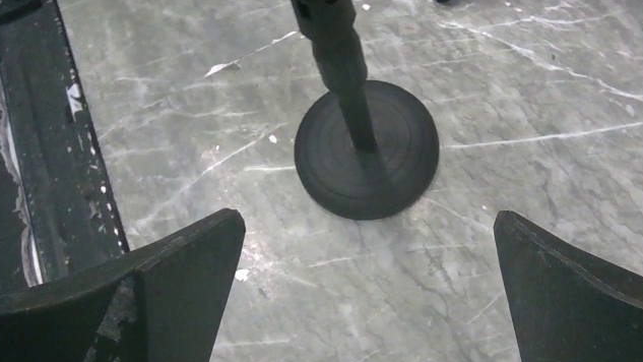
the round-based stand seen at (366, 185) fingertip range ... 16.8 centimetres
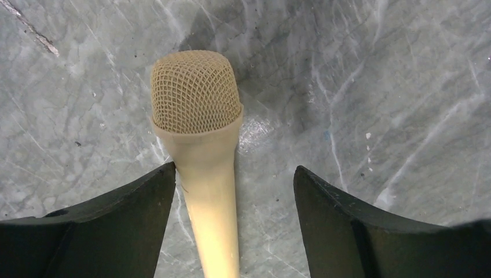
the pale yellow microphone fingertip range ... 5.1 centimetres
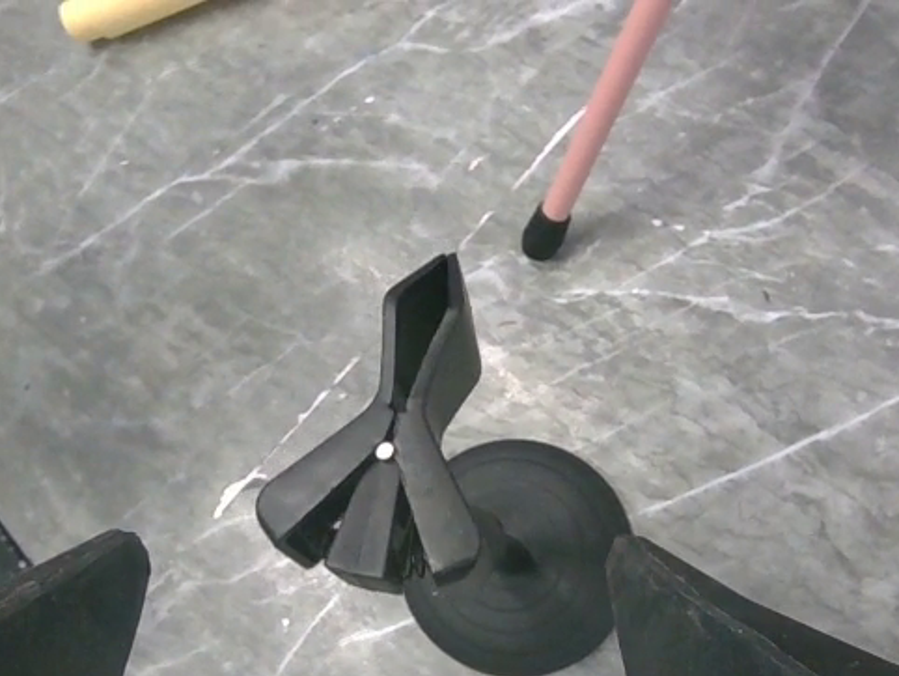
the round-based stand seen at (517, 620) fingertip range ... 22.9 centimetres
